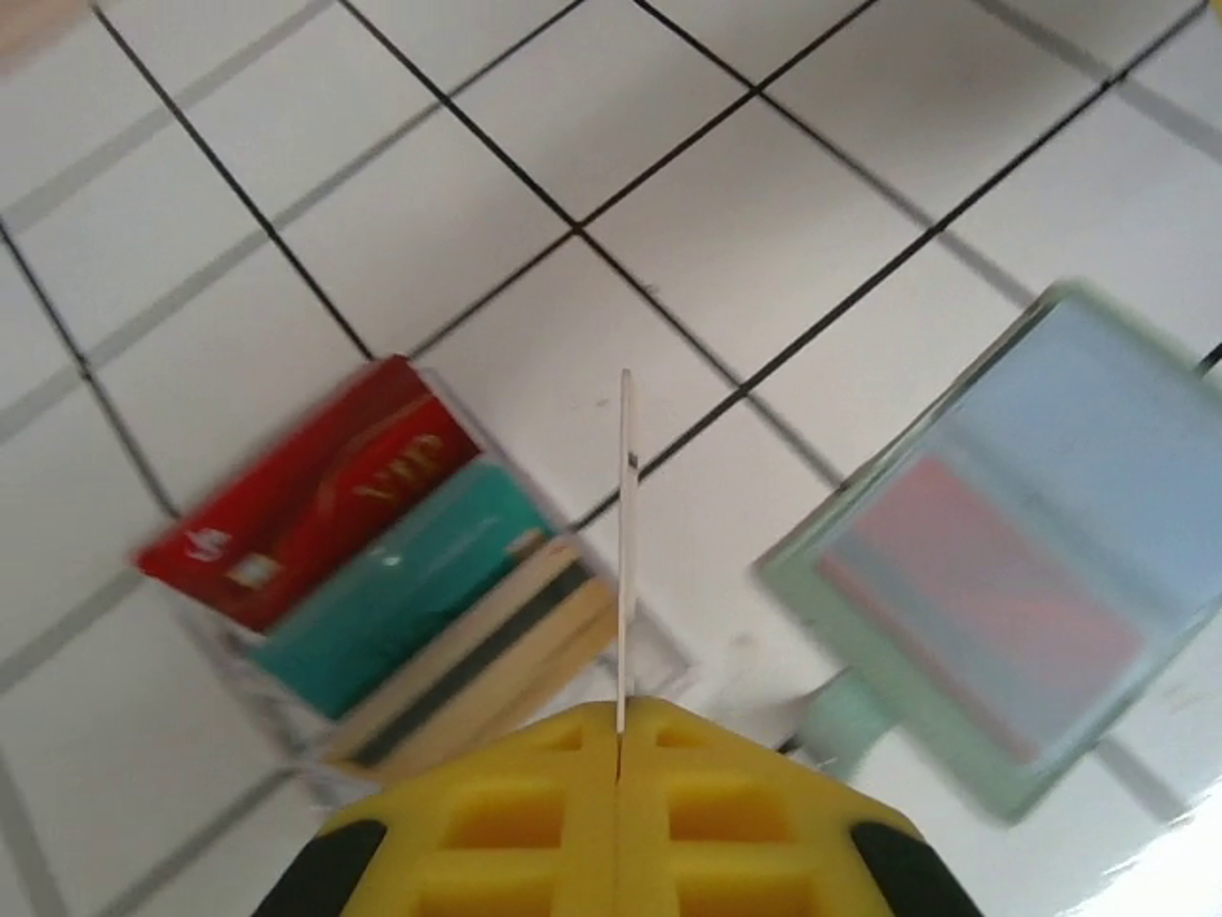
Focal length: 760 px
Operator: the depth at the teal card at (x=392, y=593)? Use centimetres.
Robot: ~21.5 cm
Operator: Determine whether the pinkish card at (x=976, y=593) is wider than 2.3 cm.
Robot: Yes
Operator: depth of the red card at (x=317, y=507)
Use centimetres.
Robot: ~22.4 cm
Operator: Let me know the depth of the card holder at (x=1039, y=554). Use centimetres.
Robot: ~24.1 cm
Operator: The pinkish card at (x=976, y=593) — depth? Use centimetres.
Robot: ~24.0 cm
